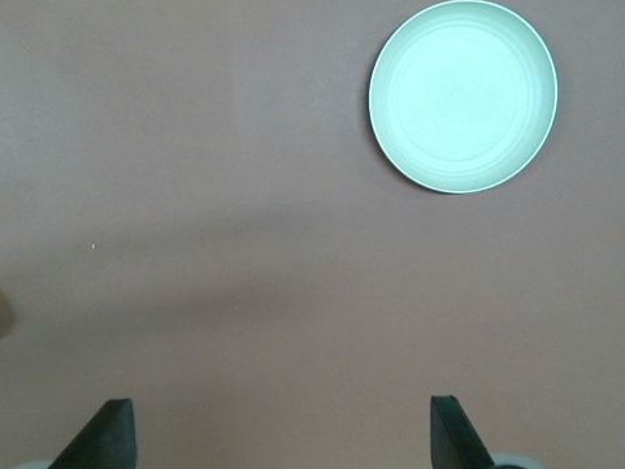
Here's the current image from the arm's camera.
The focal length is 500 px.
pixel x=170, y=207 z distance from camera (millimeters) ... 645
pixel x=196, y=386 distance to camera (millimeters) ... 689
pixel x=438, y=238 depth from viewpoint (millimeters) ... 647
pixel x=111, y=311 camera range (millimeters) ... 672
